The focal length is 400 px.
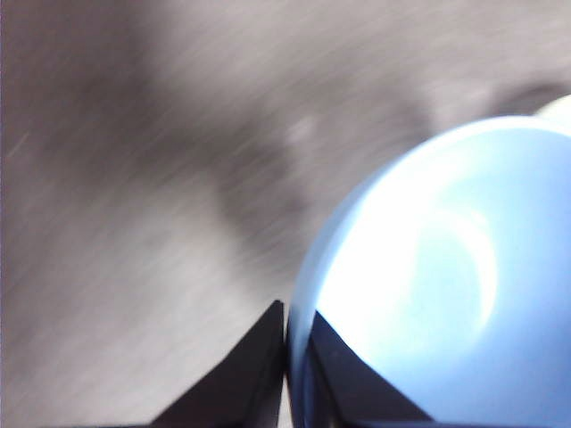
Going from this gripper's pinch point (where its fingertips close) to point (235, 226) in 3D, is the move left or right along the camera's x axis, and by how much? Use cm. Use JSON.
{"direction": "left", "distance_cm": 2.8}

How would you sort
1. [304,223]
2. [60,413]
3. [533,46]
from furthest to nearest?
1. [533,46]
2. [304,223]
3. [60,413]

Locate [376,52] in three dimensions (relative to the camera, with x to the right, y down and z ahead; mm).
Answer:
(45, -88, 220)

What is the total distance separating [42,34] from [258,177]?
0.340ft

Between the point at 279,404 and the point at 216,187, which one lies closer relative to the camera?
the point at 279,404

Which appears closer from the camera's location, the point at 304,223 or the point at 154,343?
the point at 154,343

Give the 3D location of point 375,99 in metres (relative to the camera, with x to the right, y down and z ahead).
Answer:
(0.045, -0.063, 0.221)

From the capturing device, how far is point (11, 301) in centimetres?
15.7

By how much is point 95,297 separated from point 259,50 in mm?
133

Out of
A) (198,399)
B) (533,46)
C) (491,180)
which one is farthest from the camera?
(533,46)

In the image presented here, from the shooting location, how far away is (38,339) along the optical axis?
6.33 inches

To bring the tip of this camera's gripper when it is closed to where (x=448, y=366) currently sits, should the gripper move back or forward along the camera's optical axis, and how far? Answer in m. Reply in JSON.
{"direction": "forward", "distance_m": 0.026}

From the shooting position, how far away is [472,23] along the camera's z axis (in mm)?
248

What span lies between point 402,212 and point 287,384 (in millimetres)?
69

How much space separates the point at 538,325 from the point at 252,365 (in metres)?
0.121

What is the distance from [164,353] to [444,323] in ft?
0.390

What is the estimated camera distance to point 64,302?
0.164 metres

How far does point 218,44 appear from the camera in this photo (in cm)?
18.6

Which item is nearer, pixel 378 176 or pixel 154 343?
pixel 378 176

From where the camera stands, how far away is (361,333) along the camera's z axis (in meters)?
0.137

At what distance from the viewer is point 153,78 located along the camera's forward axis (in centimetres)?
17.5

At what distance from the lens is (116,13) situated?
0.553 ft

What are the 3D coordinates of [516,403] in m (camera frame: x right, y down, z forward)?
(0.080, 0.068, 0.145)

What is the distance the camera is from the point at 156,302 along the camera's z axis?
17.8cm

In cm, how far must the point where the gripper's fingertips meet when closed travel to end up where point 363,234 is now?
3.5

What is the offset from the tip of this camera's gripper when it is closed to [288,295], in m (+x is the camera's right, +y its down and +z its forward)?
(-0.003, 0.011, 0.080)

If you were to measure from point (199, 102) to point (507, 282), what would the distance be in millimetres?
148
